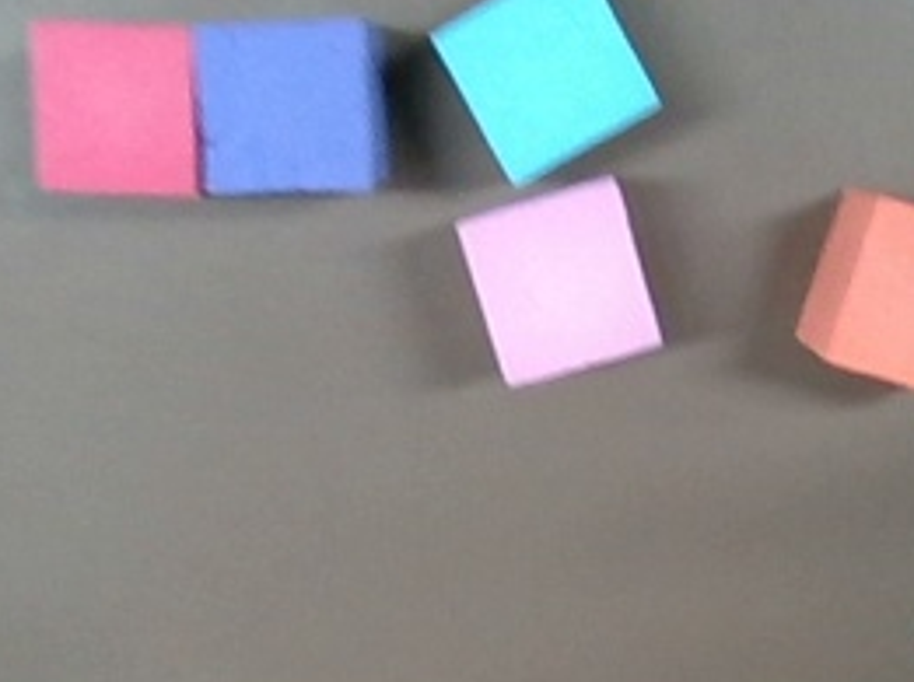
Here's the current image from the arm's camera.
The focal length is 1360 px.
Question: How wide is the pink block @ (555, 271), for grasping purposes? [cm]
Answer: Approx. 5.9 cm.

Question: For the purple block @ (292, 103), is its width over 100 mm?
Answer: Nope.

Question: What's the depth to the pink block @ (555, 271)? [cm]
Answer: Approx. 49.5 cm.

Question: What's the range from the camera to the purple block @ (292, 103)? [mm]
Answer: Approx. 481 mm.

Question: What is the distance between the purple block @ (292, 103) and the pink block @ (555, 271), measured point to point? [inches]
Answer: Approx. 4.4 in.

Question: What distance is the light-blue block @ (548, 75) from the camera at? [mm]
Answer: Approx. 474 mm.

